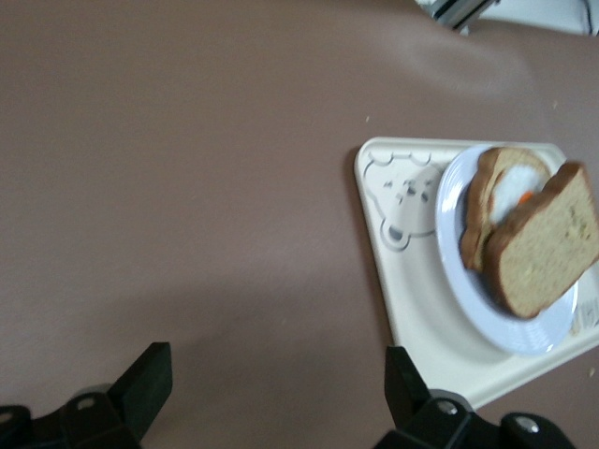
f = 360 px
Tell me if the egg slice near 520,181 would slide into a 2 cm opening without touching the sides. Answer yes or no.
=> no
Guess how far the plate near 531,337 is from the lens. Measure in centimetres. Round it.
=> 38
